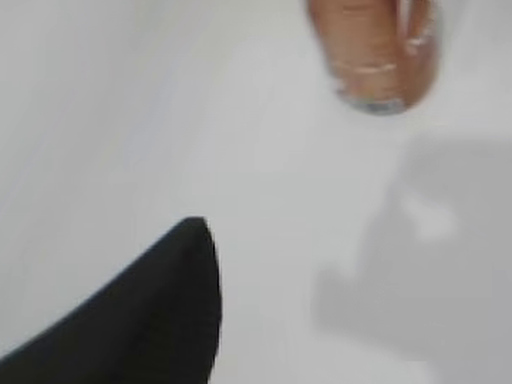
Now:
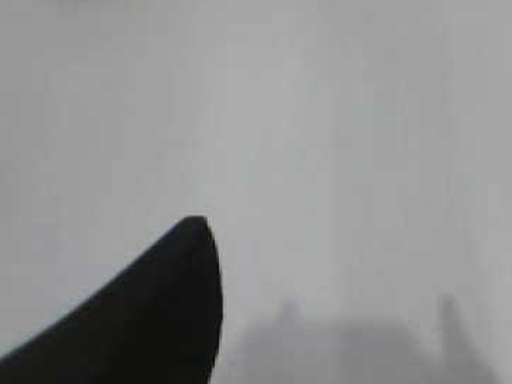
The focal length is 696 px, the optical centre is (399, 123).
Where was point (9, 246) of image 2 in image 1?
out of view
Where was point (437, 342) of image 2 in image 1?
out of view
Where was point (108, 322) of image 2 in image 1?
on the gripper
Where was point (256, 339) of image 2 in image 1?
out of view
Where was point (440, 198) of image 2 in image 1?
out of view
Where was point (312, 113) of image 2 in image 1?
out of view
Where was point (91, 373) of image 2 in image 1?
on the gripper
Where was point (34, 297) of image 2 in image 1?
out of view
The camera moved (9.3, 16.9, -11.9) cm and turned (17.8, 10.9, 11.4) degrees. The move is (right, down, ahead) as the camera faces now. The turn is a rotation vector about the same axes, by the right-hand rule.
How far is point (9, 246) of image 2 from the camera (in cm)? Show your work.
In image 1: out of view, so can't triangulate
Depth by eye ≈ 30.2 cm
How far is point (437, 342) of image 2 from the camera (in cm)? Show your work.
In image 1: out of view, so can't triangulate
Depth by eye ≈ 27.6 cm
